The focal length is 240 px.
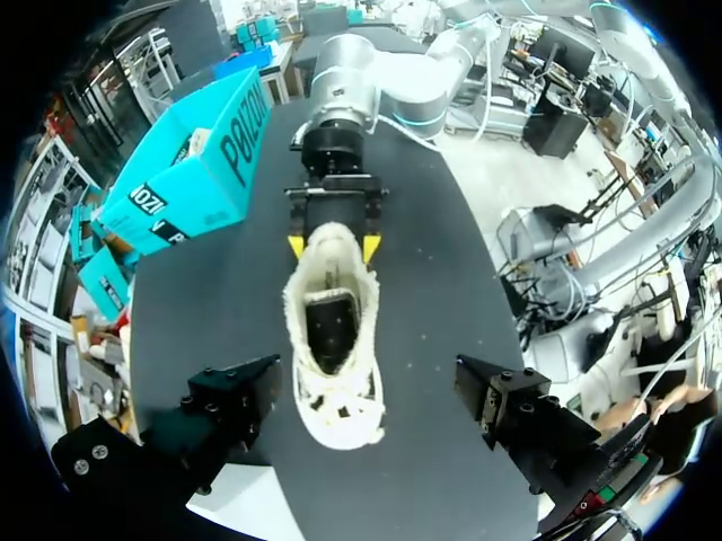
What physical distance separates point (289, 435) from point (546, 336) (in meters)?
0.995

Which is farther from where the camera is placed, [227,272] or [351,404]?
[227,272]

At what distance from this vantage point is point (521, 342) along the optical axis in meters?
0.858

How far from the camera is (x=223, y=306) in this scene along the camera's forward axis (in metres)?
0.307

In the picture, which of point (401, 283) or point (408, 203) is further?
point (408, 203)

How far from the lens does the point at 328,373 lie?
0.210m

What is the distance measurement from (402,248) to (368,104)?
0.209 meters

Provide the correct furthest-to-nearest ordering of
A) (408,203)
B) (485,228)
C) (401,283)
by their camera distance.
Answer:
(485,228)
(408,203)
(401,283)

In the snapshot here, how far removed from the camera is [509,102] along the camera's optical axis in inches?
48.37

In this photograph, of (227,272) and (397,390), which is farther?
(227,272)

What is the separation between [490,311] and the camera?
0.296 metres

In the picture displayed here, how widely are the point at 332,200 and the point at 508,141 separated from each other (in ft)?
6.454

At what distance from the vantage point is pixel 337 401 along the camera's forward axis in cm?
19.1

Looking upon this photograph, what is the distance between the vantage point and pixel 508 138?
150.8cm

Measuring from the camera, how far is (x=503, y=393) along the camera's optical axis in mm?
62

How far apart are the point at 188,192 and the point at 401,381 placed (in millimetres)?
391

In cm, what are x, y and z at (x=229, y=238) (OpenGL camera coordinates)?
(-23.1, 6.5, -34.9)

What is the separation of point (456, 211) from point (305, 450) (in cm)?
41.1

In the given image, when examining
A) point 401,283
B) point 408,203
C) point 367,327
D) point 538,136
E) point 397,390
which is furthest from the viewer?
point 538,136

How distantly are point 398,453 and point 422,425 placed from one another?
4.8 centimetres

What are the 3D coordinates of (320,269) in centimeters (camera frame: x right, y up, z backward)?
(-5.8, 0.9, -29.4)

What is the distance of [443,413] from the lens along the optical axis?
0.251 m

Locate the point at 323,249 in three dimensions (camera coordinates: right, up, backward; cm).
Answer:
(-5.6, 3.5, -29.6)
